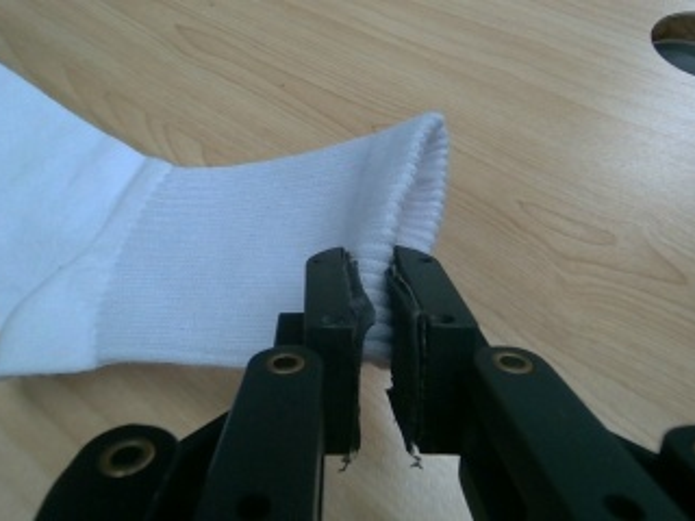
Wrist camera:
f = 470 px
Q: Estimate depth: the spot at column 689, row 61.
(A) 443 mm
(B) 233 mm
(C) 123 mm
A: (B) 233 mm
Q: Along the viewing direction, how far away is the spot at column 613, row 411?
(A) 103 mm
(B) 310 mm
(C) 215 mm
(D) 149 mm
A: (D) 149 mm
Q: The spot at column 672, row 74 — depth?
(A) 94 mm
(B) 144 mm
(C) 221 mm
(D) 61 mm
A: (C) 221 mm
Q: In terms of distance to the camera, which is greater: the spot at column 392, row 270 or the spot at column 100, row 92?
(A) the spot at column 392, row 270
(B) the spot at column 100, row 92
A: (B) the spot at column 100, row 92
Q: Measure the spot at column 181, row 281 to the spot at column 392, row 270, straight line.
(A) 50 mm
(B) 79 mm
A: (B) 79 mm
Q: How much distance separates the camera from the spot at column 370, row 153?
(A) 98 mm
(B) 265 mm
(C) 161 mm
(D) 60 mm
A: (C) 161 mm
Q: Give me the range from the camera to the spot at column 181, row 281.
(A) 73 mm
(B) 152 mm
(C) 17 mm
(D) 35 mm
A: (B) 152 mm
